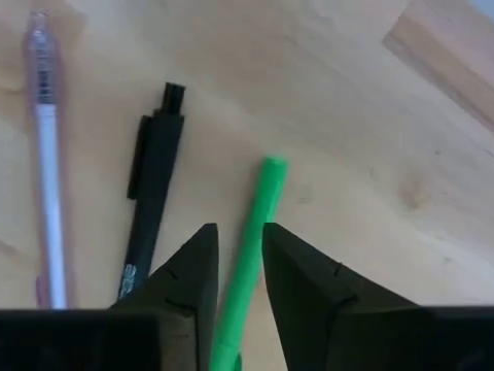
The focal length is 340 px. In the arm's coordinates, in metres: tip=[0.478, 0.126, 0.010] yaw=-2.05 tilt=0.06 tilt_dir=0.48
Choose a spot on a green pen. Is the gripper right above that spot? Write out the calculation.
Green pen: at (260, 201)
Spot straight below the gripper: (249, 226)
Offset right in the picture ≈ 0.004 m
Offset up in the picture ≈ 0.010 m
Picture right, in the arm's axes = (cos(yaw), sin(yaw)) = (cos(-2.05), sin(-2.05)) = (-0.461, -0.887)
Picture up, in the arm's axes = (-sin(yaw), cos(yaw)) = (0.887, -0.461)
Move = offset right × picture right + offset up × picture up = 0.004 × (-0.461, -0.887) + 0.010 × (0.887, -0.461) = (0.007, -0.008) m
Target = tip + move = (0.478, 0.126) + (0.007, -0.008) = (0.485, 0.118) m
Distance to move = √(0.007² + (-0.008)²) = 0.011 m
Lined up (within 0.02 m)? 0.011 < 0.02, so yes
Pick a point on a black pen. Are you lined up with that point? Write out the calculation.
Black pen: at (149, 180)
Spot straight below the gripper: (249, 226)
Offset right in the picture ≈ -0.034 m
Offset up in the picture ≈ 0.017 m
Picture right, in the arm's axes = (cos(yaw), sin(yaw)) = (cos(-2.05), sin(-2.05)) = (-0.461, -0.887)
Picture up, in the arm's axes = (-sin(yaw), cos(yaw)) = (0.887, -0.461)
Move = offset right × picture right + offset up × picture up = -0.034 × (-0.461, -0.887) + 0.017 × (0.887, -0.461) = (0.031, 0.022) m
Target = tip + move = (0.478, 0.126) + (0.031, 0.022) = (0.509, 0.148) m
Distance to move = √(0.031² + 0.022²) = 0.038 m
Lined up (within 0.02 m)? 0.038 ≥ 0.02, so no
